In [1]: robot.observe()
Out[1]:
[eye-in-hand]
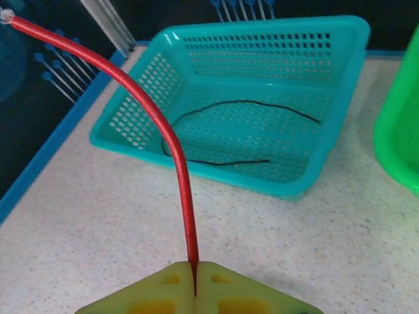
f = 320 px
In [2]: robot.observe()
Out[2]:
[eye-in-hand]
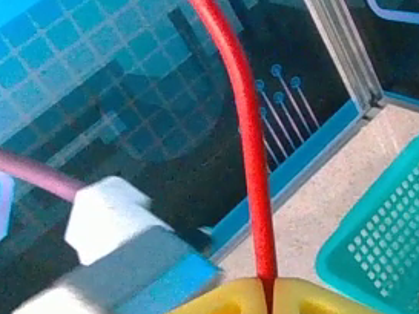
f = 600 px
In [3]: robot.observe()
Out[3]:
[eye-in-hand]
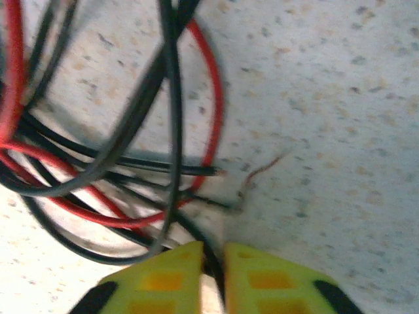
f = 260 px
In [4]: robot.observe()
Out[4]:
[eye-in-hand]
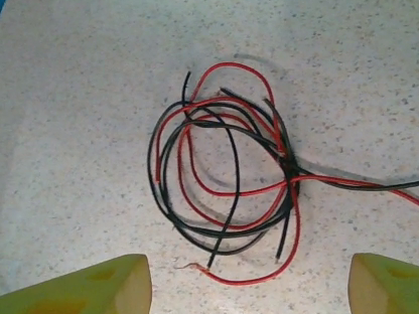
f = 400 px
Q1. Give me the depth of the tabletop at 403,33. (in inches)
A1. About 10.7 in.

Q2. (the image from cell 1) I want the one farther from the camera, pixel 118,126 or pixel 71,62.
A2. Pixel 71,62.

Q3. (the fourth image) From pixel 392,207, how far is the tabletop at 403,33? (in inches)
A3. About 5.0 in.

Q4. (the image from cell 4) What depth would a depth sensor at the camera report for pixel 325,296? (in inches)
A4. About 10.9 in.

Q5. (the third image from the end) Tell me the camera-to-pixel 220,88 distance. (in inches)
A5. About 33.2 in.

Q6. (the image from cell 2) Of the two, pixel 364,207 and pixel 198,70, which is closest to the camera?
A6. Pixel 364,207.

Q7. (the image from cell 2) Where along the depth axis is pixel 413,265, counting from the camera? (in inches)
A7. About 25.8 in.

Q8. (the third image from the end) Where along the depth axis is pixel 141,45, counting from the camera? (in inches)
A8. About 30.3 in.

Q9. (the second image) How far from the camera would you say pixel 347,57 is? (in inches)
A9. About 36.2 in.

